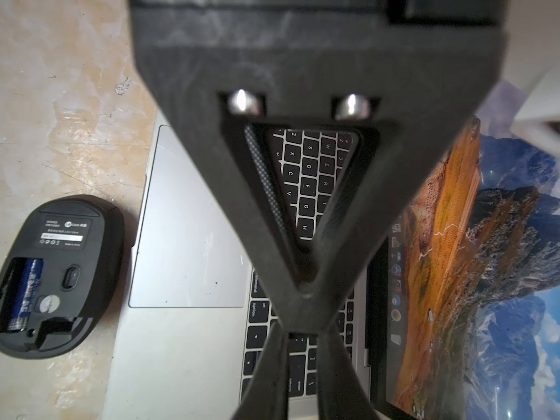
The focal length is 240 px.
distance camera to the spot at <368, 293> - 236 mm
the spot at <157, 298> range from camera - 197 mm
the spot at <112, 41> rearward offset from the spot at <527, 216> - 72 mm
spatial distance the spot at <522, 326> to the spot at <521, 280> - 28 mm
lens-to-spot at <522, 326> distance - 143 mm
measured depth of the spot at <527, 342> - 140 mm
